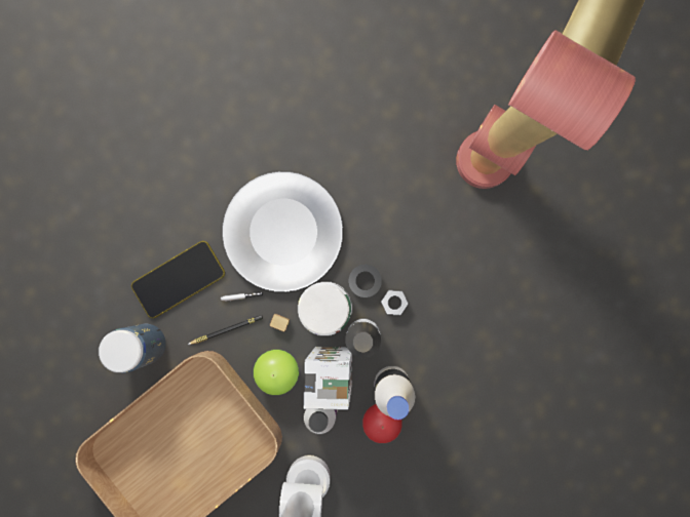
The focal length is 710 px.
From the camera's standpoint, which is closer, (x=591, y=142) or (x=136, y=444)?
(x=591, y=142)

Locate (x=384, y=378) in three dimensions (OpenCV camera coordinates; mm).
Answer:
(61, 184, 1087)

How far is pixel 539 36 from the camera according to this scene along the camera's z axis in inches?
47.71

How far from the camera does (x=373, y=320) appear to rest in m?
1.206

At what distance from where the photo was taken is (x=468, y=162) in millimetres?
1174

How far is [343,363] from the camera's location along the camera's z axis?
1.003 m

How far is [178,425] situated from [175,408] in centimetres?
2.8

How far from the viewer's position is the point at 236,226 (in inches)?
47.48

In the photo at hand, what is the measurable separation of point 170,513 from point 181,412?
0.169 meters

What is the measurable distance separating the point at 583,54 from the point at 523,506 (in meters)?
0.851

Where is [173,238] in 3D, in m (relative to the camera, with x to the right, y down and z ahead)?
(-0.294, -0.034, 1.221)

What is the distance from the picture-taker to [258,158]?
1221 mm

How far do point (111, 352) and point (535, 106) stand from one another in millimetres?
758

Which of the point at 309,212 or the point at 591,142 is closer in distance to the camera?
the point at 591,142

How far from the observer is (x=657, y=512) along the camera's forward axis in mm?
1182

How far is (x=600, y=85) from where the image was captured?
575 mm

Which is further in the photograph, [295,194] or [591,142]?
[295,194]
